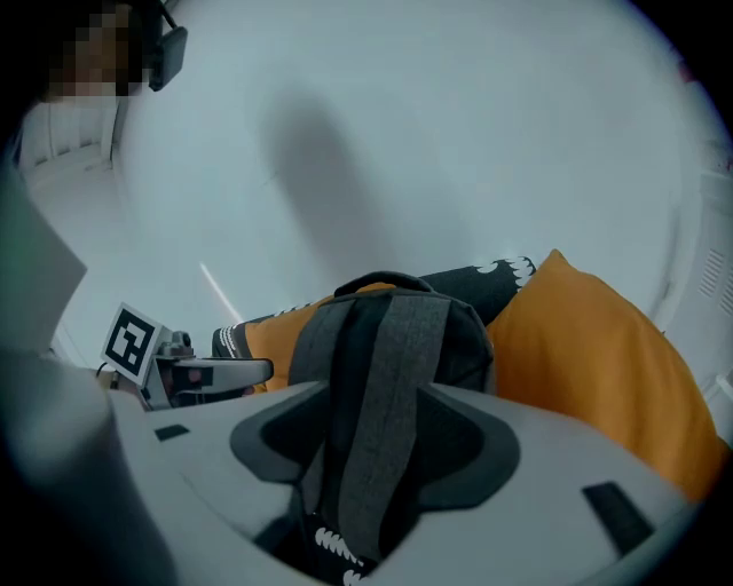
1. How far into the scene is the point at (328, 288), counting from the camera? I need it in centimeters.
About 49.9 cm.
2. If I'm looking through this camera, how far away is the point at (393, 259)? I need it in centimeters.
Depth: 39.8 cm.
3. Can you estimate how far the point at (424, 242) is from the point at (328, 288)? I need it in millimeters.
They're about 294 mm apart.
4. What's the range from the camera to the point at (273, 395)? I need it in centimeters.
It's roughly 7.6 cm from the lens.
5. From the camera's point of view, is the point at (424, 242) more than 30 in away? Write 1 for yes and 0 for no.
0
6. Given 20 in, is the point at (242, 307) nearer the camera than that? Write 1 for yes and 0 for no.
0
